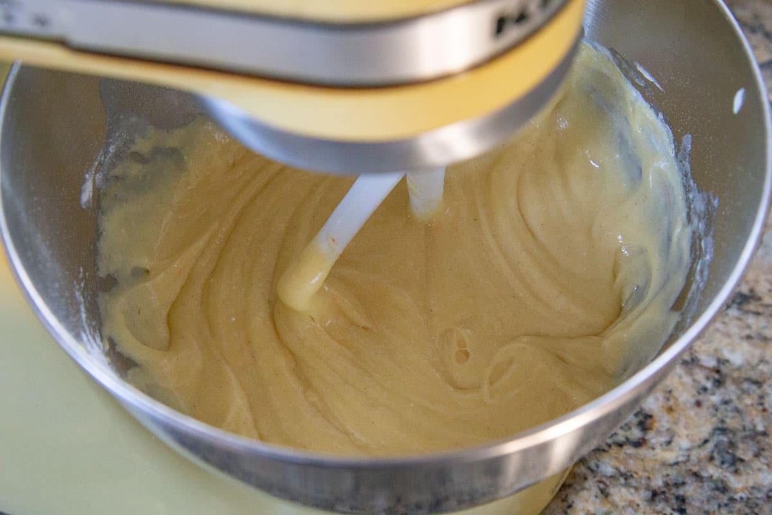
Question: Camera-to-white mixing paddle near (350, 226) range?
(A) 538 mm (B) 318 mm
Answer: (B)

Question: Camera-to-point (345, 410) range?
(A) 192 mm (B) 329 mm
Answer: (B)

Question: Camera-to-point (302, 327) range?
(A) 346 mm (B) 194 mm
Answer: (A)

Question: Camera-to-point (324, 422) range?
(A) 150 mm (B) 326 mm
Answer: (B)

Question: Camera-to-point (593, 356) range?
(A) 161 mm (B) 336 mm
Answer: (B)

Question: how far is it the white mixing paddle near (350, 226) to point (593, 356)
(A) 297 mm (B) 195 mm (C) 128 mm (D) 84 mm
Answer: (D)

